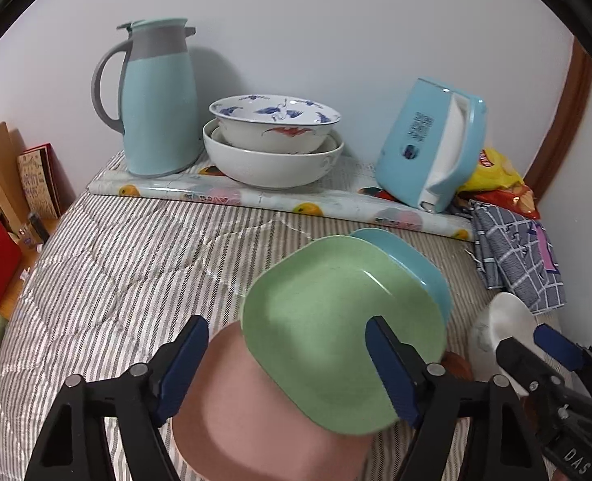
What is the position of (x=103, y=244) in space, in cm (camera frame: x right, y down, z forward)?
(-23.1, 0.1, 23.7)

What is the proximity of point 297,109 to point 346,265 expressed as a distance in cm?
29.0

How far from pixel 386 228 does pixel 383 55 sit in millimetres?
301

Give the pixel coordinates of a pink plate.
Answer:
[263,431]

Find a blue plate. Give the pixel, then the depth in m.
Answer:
[413,264], 0.267 m

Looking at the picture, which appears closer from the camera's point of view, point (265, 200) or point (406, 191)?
point (265, 200)

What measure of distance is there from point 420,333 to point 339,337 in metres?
0.067

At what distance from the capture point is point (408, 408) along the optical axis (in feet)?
0.201

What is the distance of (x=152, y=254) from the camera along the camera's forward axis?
0.794 ft

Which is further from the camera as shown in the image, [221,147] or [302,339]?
[221,147]

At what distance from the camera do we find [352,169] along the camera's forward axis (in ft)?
1.393

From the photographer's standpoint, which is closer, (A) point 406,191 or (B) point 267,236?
(B) point 267,236

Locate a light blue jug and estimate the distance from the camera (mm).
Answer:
[157,101], 256 mm

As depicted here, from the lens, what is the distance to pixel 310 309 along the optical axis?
19.0 centimetres

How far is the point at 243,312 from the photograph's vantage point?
158 millimetres

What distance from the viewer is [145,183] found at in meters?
0.289

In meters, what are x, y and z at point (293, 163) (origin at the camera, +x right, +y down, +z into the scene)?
(-0.003, -0.085, 0.267)

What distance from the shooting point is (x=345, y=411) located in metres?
0.136

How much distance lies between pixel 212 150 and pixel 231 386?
25.2 centimetres

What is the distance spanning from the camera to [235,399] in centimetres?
16.1

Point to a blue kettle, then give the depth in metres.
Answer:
(429, 146), 0.297 metres

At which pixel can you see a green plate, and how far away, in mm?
(332,317), 189 mm

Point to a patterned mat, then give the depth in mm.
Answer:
(275, 199), 303 mm
